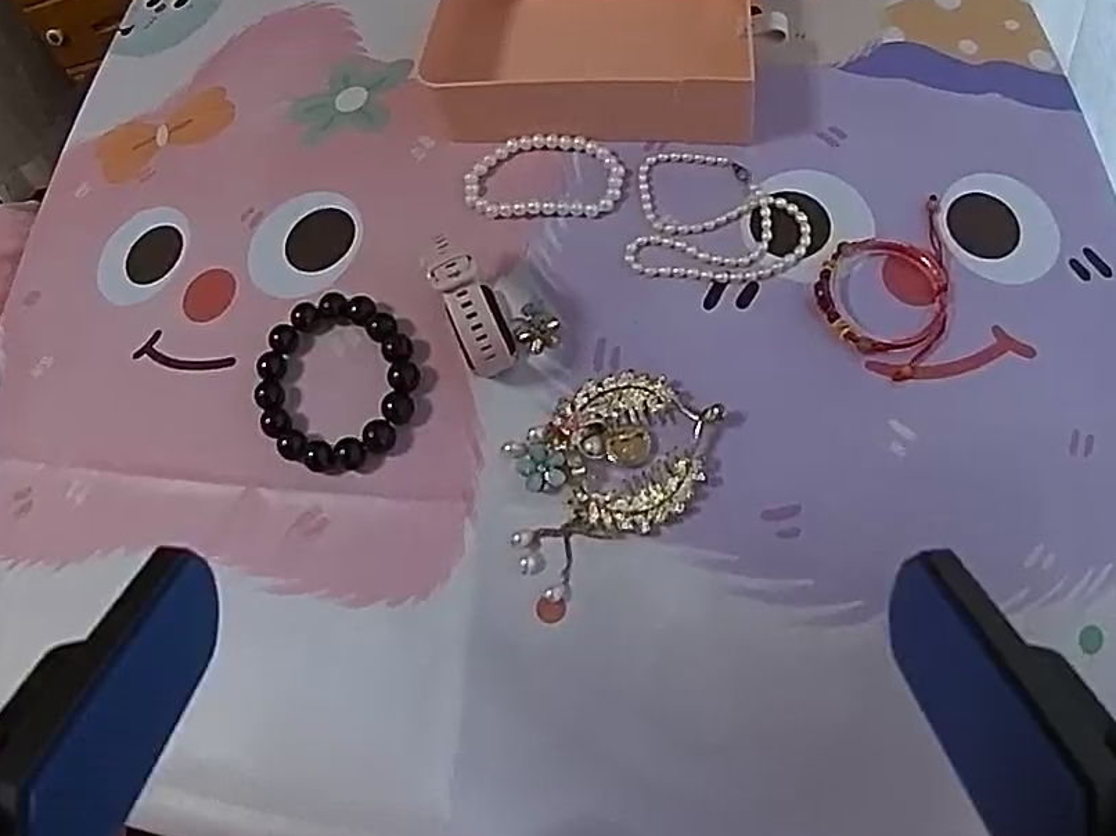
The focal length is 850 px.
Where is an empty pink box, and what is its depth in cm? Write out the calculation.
Position in the image: (591, 40)
Opposite edges: (425, 36), (751, 36)
Span in the image = 751 − 425 = 326 px
Physical span ≈ 18.7 cm
Depth = focal length × physical span / span in the image = 850 × 18.7 / 326 = 48.8 cm
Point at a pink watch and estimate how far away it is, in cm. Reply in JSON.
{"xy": [483, 314], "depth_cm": 40.1}
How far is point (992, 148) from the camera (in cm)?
41.1
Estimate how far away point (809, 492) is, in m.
0.341
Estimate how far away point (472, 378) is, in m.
0.393
